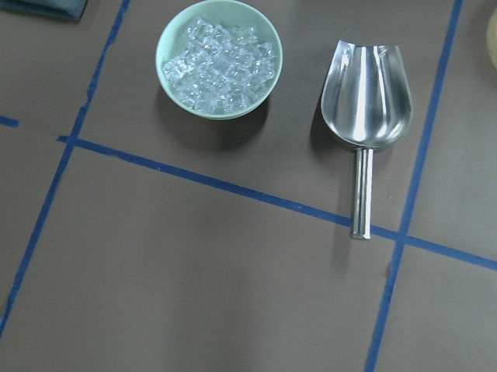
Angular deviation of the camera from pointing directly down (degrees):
8 deg
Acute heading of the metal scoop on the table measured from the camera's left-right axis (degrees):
83 deg
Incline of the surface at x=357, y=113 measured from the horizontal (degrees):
11 deg
